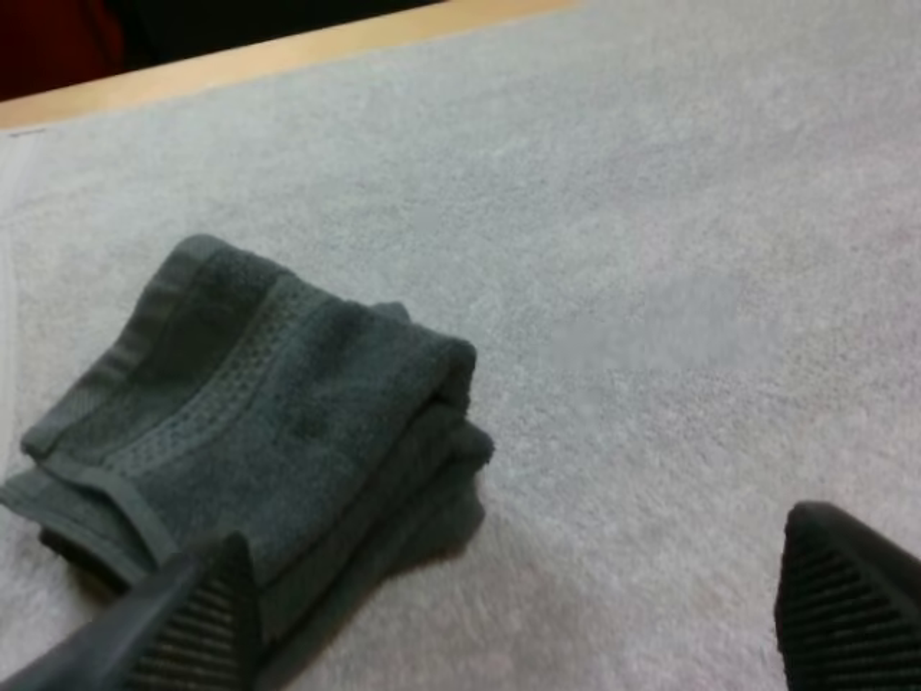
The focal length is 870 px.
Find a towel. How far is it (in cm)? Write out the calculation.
Position in the image: (264, 406)
Endpoints: (108, 351), (436, 556)
Span in pixels = √((436 - 108)² + (556 - 351)²) = 387 px
True span ≈ 16.8 cm
Distance from the camera = focal length × true span / span in pixels = 870 × 16.8 / 387 = 37.8 cm
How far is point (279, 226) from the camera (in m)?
0.531
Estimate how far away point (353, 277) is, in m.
0.493
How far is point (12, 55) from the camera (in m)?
1.054
